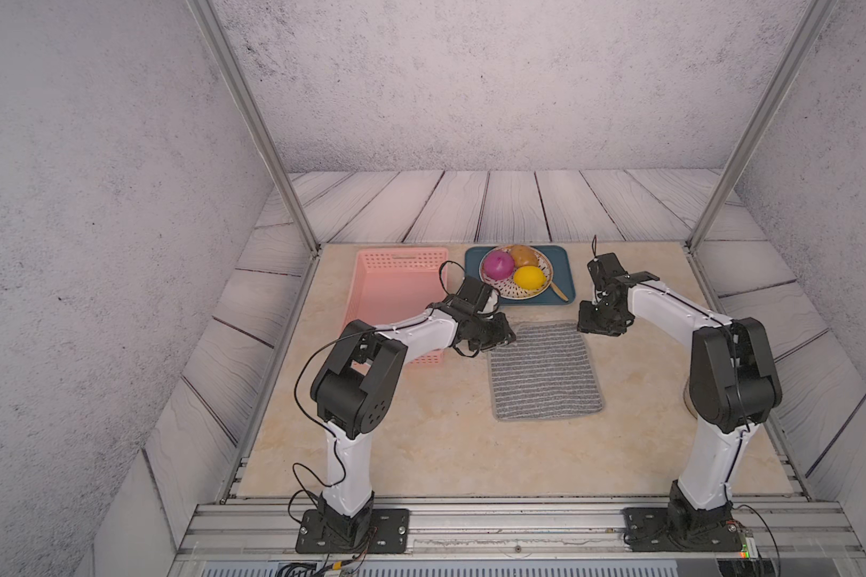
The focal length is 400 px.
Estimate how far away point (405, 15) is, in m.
0.810
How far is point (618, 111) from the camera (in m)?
0.957
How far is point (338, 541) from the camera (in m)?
0.684
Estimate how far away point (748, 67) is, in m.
0.882
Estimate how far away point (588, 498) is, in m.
0.811
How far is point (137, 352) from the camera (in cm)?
63.5
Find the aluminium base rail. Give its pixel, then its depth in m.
(776, 530), 0.755 m
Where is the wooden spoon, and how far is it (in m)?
(554, 287), 1.125 m
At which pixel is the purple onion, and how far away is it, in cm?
(498, 265), 109.5 cm
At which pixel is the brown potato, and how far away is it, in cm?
(524, 255), 113.8 cm
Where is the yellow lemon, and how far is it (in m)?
(527, 277), 1.100 m
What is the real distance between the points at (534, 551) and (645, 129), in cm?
94.6
